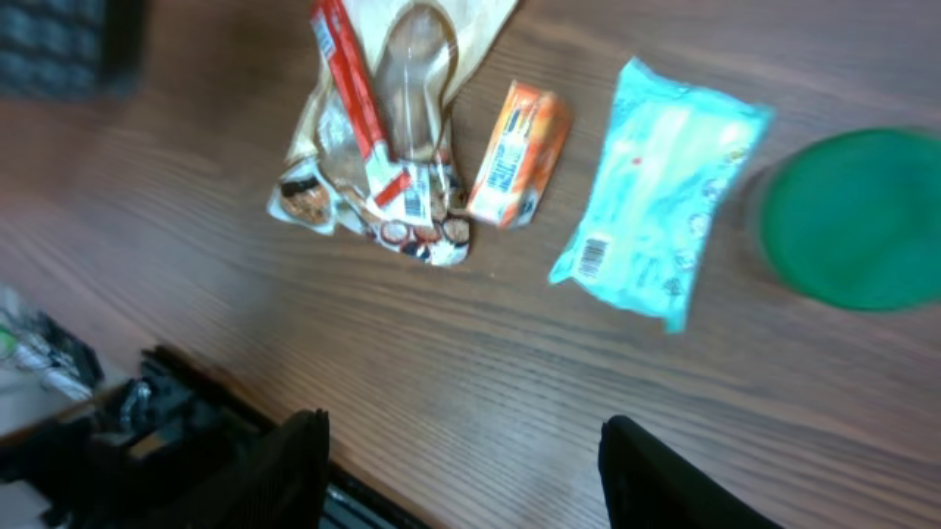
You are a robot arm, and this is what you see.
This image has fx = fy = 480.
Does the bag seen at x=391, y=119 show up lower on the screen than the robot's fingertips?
no
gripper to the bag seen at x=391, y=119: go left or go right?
left
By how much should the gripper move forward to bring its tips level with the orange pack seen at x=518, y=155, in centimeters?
17.9 centimeters
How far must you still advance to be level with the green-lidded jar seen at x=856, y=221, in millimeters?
89 millimeters
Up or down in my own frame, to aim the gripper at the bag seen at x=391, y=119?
up
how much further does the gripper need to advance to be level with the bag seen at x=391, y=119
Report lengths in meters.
0.249 meters
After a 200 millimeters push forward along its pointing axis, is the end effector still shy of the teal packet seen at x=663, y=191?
no
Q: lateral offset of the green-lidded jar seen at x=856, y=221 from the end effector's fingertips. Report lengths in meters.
0.139 meters to the right
